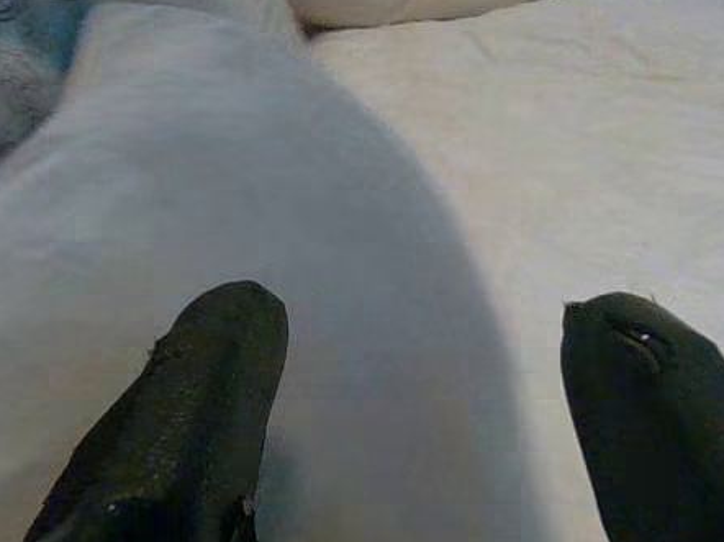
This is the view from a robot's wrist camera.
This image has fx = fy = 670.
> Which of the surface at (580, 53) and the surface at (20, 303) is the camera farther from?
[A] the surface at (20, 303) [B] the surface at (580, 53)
[B] the surface at (580, 53)
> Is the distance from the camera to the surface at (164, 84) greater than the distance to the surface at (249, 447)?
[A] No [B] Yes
[B] Yes
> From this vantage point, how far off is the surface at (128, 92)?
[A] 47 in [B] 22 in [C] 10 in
[C] 10 in
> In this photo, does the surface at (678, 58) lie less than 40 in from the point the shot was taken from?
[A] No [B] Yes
[B] Yes
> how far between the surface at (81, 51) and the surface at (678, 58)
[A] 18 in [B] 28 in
[B] 28 in
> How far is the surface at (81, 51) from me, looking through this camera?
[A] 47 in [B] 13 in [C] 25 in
[B] 13 in
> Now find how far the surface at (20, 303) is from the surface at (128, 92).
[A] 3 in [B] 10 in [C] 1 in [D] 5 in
[D] 5 in
